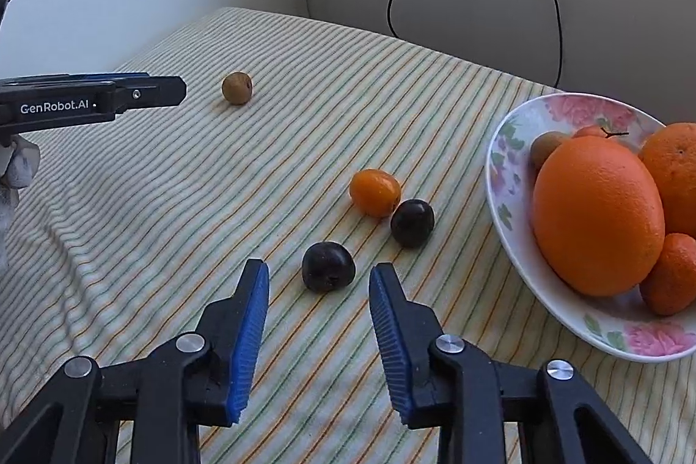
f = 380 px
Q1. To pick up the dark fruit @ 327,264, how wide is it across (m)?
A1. Probably around 0.024 metres.

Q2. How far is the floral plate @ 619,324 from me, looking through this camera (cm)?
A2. That's 11.3 centimetres.

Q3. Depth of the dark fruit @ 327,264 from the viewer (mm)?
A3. 165 millimetres from the camera.

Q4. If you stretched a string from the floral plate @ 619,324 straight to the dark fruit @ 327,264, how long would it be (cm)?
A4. That's roughly 13.8 centimetres.

